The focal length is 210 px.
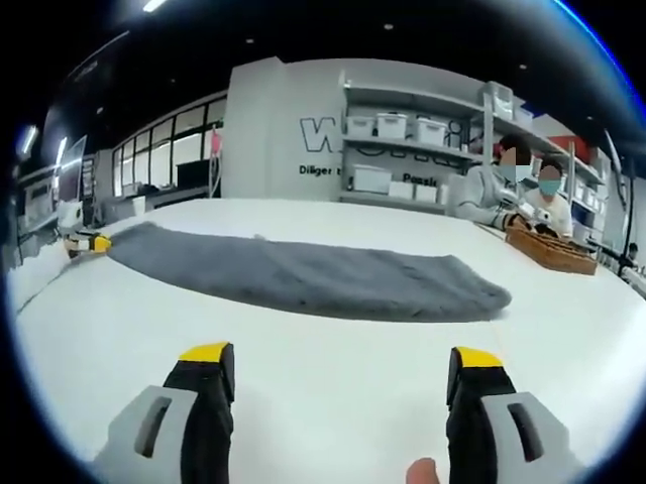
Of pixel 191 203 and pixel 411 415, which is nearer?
pixel 411 415

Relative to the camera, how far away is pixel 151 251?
0.290 m

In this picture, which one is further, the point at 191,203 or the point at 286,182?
the point at 286,182

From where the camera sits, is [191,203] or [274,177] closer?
[191,203]

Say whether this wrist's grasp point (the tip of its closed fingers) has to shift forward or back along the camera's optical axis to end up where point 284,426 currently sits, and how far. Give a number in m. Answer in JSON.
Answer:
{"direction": "back", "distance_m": 0.035}

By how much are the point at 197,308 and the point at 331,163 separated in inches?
101.51

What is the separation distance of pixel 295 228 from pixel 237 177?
2.621 metres

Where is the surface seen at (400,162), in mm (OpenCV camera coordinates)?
(807, -1069, 2345)

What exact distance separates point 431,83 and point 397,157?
123.3cm

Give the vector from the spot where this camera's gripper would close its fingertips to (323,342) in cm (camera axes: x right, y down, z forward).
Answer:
(-2.0, 2.2, 4.1)

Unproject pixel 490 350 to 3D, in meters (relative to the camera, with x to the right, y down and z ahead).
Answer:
(0.148, 0.094, 0.146)

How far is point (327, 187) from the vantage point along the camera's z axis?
2.607 meters

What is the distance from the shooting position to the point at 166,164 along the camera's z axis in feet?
11.265

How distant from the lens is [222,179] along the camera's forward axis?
2.618 meters

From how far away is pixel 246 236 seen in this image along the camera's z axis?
0.431m

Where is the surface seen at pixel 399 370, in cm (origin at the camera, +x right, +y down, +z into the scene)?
(5.0, 9.1, 13.9)

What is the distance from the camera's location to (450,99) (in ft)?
4.814

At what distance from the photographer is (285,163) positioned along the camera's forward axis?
2573 mm

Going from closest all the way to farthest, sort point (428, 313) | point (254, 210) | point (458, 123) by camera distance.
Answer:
1. point (428, 313)
2. point (254, 210)
3. point (458, 123)

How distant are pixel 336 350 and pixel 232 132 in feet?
10.282

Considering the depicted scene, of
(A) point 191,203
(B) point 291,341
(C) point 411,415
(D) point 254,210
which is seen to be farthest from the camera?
(A) point 191,203

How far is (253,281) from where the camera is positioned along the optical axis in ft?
0.767

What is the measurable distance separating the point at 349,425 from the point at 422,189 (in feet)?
7.588

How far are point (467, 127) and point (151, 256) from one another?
3086mm

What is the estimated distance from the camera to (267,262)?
276mm

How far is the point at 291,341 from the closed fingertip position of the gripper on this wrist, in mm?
64

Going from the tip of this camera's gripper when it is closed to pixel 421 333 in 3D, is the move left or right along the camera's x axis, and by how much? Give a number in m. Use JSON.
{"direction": "right", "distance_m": 0.072}
